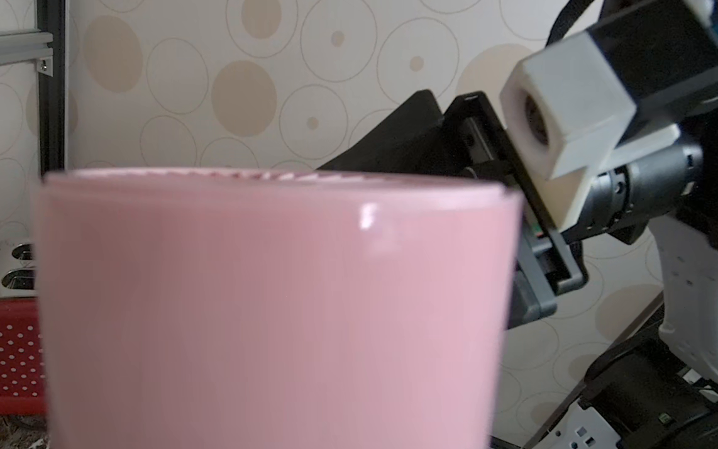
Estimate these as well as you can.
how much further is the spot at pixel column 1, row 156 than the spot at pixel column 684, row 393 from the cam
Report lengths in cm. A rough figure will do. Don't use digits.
fifteen centimetres
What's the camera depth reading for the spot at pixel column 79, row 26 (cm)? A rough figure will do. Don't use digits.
sixty centimetres
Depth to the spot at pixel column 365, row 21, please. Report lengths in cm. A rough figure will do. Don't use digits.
sixty-one centimetres
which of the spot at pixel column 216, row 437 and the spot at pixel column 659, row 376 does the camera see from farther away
the spot at pixel column 659, row 376
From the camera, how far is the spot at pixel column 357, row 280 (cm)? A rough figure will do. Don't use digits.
four centimetres
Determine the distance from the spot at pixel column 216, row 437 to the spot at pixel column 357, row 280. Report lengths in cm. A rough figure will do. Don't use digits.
two centimetres
